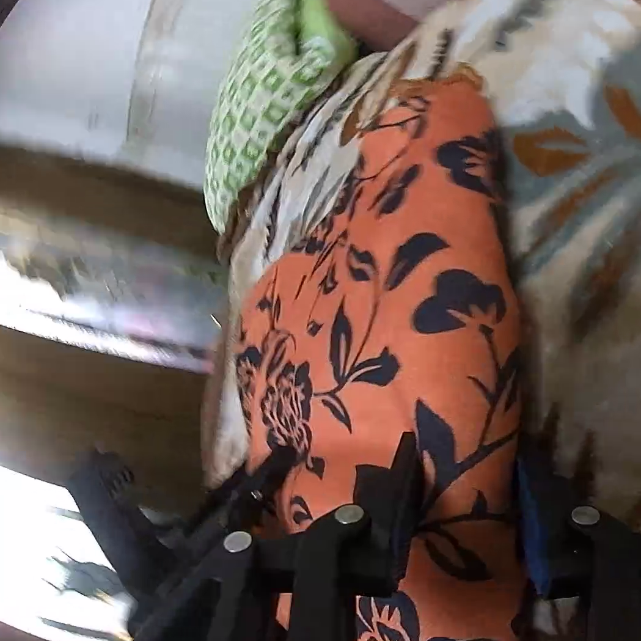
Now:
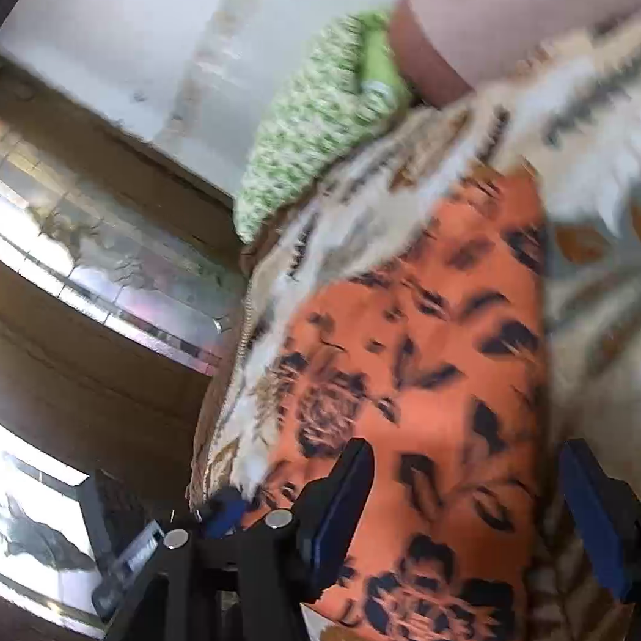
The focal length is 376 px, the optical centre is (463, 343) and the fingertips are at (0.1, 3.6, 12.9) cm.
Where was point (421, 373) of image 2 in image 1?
[357, 359]
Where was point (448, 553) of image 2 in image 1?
[408, 604]
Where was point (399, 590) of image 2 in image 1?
[369, 635]
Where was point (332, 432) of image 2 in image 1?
[296, 436]
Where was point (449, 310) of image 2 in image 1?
[378, 269]
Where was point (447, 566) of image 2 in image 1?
[410, 620]
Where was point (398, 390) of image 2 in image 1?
[338, 382]
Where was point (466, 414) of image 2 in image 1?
[414, 410]
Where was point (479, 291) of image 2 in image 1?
[409, 237]
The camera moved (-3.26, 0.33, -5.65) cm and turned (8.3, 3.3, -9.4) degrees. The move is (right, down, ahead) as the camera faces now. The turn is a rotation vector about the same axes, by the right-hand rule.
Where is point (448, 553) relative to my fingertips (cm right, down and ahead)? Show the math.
Match in image 1: (408, 604)
Lens distortion: too large to triangulate
Depth ~ 14.0 cm
Right of the camera ~ -0.6 cm
Down from the camera ~ 8.8 cm
Offset = (right, down, depth) - fingertips = (-0.6, 8.8, 14.0) - (0.1, 3.6, 12.9) = (-0.7, 5.2, 1.1) cm
Would the fingertips close on that exact spot? no
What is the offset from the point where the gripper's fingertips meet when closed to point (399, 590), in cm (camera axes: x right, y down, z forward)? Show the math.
Match in image 1: (369, 635)
Lens distortion: too large to triangulate
Depth ~ 14.4 cm
Right of the camera ~ -2.9 cm
Down from the camera ~ 11.3 cm
Offset = (right, down, depth) - fingertips = (-2.9, 11.3, 14.4) - (0.1, 3.6, 12.9) = (-3.0, 7.7, 1.5) cm
Would the fingertips close on that exact spot? no
